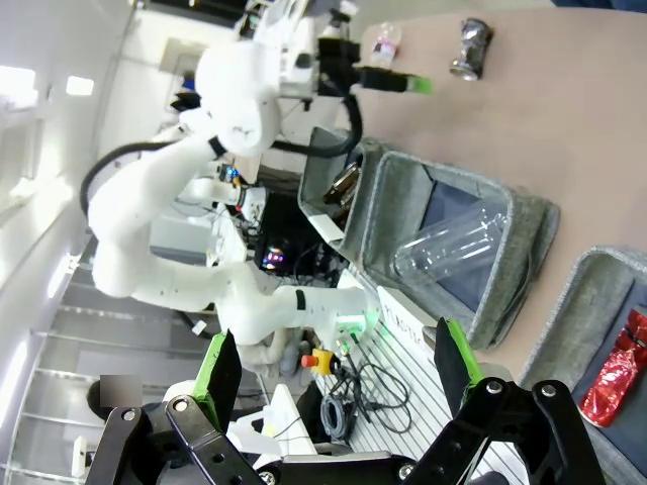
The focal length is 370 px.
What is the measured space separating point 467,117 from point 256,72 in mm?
356

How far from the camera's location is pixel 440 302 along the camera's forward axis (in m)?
0.566

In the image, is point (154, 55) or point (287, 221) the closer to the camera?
point (287, 221)

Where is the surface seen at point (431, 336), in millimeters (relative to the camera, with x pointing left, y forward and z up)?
(-146, 479, -118)

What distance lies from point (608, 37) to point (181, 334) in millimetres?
4807

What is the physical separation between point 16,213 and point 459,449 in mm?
3725

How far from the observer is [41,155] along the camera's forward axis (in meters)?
2.822

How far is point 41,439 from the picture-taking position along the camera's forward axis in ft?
7.322

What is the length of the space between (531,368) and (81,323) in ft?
15.466

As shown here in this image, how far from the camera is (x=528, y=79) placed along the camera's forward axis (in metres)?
0.454

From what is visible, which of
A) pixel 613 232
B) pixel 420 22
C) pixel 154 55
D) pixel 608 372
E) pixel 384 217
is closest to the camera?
pixel 608 372

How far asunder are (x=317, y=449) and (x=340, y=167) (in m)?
0.830

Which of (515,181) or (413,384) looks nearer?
(515,181)

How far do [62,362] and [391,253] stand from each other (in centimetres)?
401.0

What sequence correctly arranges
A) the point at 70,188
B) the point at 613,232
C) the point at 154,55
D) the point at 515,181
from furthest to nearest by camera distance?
the point at 154,55, the point at 70,188, the point at 515,181, the point at 613,232

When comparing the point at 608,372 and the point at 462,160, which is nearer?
the point at 608,372

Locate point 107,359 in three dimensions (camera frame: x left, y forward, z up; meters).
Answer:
(2.425, 3.503, -1.222)

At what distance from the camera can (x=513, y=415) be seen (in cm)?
9.5

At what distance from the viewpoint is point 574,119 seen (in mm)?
385

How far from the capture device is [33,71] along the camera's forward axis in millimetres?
2151

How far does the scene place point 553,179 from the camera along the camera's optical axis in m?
0.418

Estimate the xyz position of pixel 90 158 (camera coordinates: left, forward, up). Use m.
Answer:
(3.452, 4.556, 1.361)

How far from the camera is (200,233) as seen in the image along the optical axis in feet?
18.744
